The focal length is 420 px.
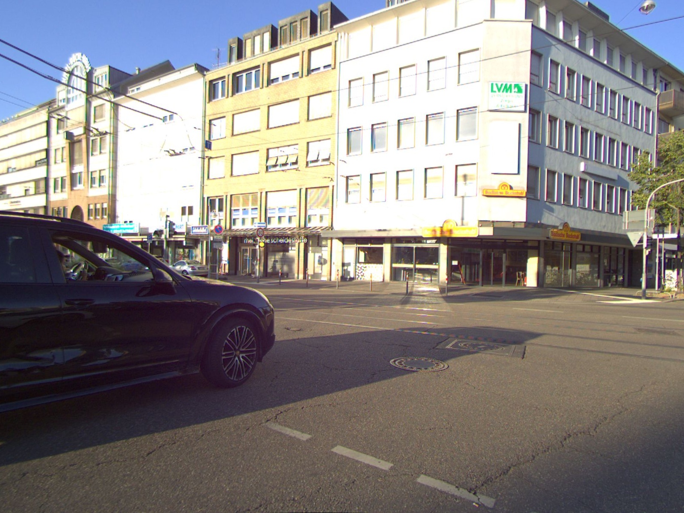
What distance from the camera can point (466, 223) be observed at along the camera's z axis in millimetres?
22135

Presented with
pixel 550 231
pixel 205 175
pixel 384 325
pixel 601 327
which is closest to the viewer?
pixel 384 325

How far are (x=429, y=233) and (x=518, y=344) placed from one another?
1622 centimetres

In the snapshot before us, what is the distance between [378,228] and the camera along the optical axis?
81.4 ft

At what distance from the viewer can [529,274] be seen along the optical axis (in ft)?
82.1

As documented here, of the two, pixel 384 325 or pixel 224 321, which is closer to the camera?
pixel 224 321

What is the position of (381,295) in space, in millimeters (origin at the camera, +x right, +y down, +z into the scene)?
(1575, 1491, 16812)

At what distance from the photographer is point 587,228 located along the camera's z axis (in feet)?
91.4

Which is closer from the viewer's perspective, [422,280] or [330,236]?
[422,280]

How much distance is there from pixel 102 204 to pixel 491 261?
37.9 meters

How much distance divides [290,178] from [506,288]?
16.3 metres

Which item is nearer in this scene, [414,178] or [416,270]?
[414,178]

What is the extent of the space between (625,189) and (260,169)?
2648 centimetres

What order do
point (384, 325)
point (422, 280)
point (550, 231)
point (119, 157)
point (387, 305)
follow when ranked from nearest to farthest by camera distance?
point (384, 325)
point (387, 305)
point (550, 231)
point (422, 280)
point (119, 157)

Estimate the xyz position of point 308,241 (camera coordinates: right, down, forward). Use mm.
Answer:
(-2480, -1069, 31221)

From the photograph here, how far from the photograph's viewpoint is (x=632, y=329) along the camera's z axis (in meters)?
9.75

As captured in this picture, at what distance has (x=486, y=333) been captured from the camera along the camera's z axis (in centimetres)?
845

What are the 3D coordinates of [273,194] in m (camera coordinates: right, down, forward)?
(-5.12, -4.48, 31.38)

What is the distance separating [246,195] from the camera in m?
32.8

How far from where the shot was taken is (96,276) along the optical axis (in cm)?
401

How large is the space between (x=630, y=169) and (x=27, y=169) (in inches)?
2517

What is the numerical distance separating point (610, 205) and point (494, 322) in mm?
25298

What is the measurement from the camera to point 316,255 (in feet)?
97.2
